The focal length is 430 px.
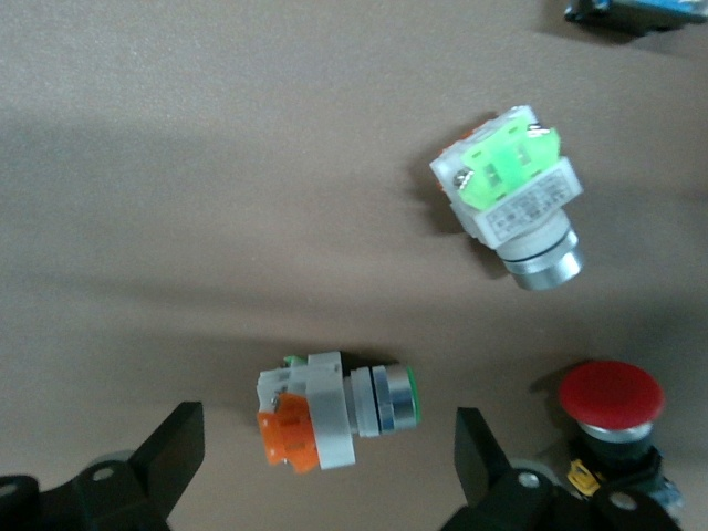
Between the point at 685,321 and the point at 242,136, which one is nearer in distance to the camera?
the point at 242,136

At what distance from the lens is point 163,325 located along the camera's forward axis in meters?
0.177

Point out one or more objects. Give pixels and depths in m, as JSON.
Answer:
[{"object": "red-capped switch", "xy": [611, 404], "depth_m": 0.172}, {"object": "orange-block switch", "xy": [328, 410], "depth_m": 0.160}, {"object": "green-block switch", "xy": [510, 200], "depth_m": 0.139}]

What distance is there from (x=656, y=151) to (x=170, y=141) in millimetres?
188

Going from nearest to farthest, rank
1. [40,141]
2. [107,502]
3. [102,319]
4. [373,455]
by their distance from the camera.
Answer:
[107,502] < [40,141] < [102,319] < [373,455]

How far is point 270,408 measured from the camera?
0.163 m

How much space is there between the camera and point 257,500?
207mm

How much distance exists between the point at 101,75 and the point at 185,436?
0.414 feet

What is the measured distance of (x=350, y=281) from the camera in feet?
0.580

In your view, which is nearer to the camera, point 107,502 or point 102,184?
point 107,502

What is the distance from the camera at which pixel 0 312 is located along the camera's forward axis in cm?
17.1

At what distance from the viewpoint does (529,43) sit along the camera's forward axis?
155mm

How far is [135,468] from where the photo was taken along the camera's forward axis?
0.113 metres

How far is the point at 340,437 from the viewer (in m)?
0.162

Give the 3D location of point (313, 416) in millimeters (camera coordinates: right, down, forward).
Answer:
(-16, 55, 160)

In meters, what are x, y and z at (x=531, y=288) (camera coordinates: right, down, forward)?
(0.065, 0.007, 0.159)

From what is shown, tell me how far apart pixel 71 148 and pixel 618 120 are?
0.206 meters

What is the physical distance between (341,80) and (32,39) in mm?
104
